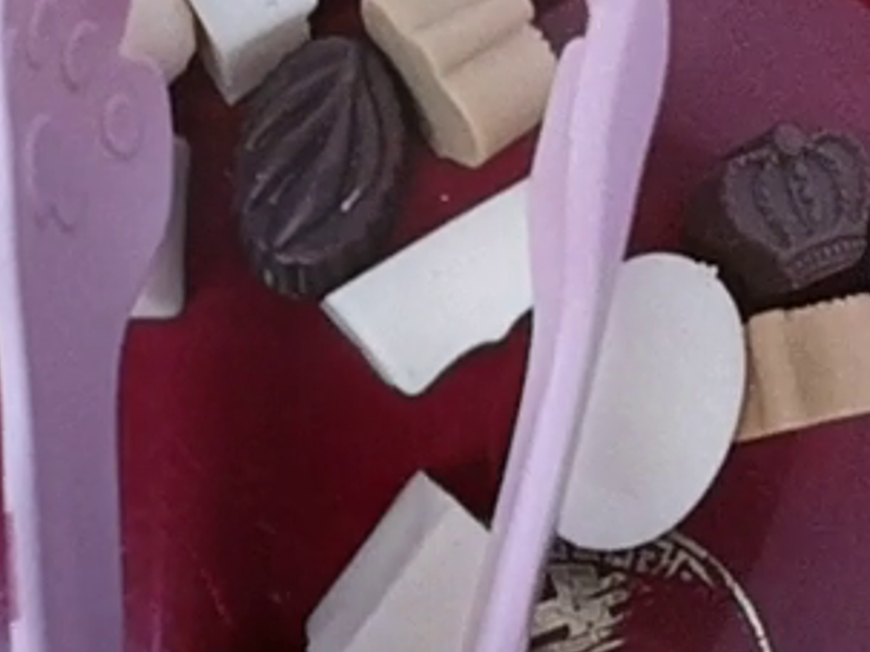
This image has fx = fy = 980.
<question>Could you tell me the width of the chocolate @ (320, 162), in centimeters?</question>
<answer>2.2 cm</answer>
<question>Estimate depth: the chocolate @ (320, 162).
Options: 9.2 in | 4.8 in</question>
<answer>4.8 in</answer>
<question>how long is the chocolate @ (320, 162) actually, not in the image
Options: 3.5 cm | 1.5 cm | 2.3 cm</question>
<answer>3.5 cm</answer>
